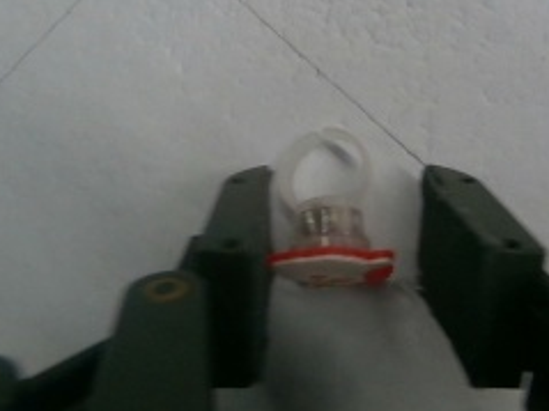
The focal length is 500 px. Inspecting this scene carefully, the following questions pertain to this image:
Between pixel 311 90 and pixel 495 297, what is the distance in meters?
0.064

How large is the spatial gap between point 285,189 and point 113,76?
4.9 cm

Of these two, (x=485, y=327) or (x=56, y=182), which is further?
(x=56, y=182)

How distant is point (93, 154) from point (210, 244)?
0.060 m

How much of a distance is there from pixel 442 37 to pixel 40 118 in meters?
0.097

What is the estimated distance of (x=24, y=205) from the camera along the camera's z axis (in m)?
0.120

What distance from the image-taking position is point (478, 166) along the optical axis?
11.1 centimetres

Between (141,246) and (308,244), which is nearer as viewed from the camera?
(308,244)

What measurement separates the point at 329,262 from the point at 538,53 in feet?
0.243

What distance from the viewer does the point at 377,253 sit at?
9.1 centimetres

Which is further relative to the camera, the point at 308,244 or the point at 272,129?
the point at 272,129

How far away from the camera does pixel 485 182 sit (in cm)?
11.1

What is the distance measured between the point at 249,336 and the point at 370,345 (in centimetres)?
4.7

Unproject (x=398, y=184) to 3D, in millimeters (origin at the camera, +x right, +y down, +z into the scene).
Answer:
(28, -5, 113)

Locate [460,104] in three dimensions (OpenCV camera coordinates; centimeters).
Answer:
(4.3, -2.3, 11.2)

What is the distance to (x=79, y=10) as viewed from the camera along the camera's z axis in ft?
0.397

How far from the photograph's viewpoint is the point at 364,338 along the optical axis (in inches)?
4.40

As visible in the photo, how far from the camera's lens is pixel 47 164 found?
12.0cm

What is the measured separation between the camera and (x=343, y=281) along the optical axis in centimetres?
10.1

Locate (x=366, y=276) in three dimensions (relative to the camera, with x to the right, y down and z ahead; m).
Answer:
(0.018, 0.014, 0.097)

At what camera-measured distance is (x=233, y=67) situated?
11.7cm
